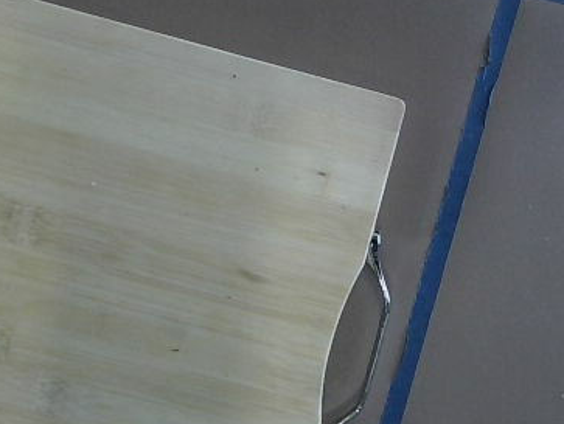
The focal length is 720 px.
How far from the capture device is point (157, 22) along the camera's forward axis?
13.80 inches

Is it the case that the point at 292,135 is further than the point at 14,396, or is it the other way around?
the point at 14,396

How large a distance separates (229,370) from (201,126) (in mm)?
117

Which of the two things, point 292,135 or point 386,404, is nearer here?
point 292,135

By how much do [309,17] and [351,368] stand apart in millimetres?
175

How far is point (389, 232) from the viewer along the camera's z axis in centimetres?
35.4

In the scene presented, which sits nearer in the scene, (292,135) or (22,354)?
(292,135)

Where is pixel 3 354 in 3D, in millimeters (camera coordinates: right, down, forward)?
(-130, 67, 365)

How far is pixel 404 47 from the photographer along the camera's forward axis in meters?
0.34

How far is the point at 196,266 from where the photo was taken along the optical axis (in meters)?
0.35

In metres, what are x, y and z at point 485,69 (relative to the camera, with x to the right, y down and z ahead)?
(0.100, -0.070, 0.341)

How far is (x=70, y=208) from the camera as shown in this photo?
35.3 cm

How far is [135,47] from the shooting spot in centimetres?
34.3

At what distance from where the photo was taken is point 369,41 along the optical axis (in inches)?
13.52

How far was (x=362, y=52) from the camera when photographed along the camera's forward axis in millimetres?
344

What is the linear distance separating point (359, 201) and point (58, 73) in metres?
0.15

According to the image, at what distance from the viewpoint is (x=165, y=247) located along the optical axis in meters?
0.35

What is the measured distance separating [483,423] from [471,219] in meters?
0.10

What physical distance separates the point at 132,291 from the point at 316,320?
8.8 centimetres

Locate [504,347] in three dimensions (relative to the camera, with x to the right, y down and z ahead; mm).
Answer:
(111, 68, 358)

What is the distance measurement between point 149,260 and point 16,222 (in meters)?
0.07
